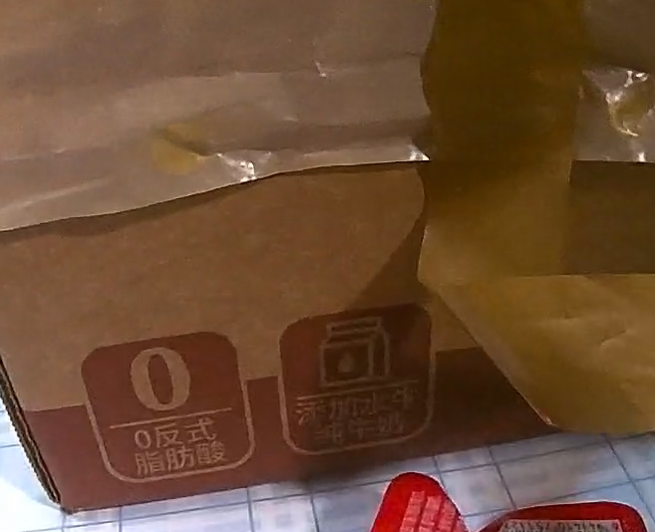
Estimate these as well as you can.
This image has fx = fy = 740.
Does the camera see point 602,8 from a shorter distance than the cardboard box near 260,321?
Yes.
Checking: how far is point 180,432 from my camera right now?
~16.6cm.
nearer the camera? point 571,65 or point 648,525
Point 571,65.
Which is further off, point 227,518 or point 575,49?
Point 227,518.
Looking at this photo, what's the depth of point 476,173?
~13.8cm.
Find the distance between point 476,173 and point 575,49.
~3.0cm.
